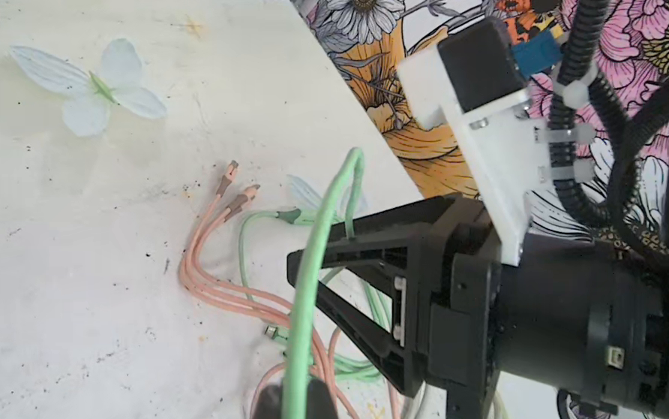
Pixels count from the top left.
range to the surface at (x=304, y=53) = 612 millimeters.
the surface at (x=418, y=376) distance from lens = 228 millimeters.
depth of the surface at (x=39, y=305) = 279 millimeters.
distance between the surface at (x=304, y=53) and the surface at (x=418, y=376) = 464 millimeters.
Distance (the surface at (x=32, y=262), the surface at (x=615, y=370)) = 290 millimeters.
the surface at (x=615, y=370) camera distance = 204 millimeters.
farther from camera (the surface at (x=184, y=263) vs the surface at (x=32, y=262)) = The surface at (x=184, y=263).
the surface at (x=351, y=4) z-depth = 699 millimeters.
